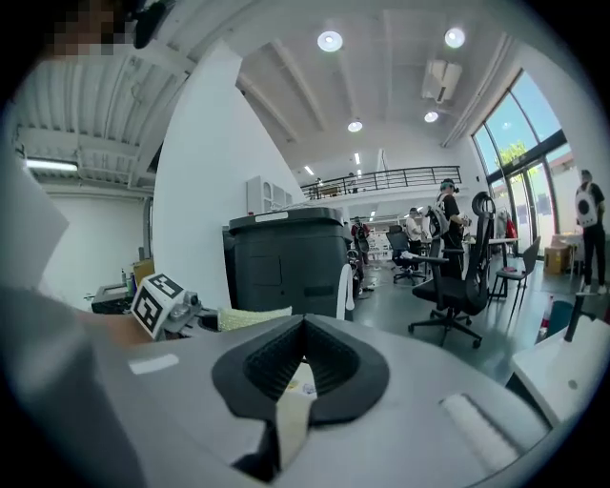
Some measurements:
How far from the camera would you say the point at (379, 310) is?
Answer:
158.3 cm
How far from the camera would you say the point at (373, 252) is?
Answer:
421.0 cm
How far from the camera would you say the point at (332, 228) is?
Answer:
54.6 cm
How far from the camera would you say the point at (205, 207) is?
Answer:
49.3 cm
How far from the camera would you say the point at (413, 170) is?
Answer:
406.4 cm
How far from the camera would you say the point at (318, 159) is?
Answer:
520.9 cm
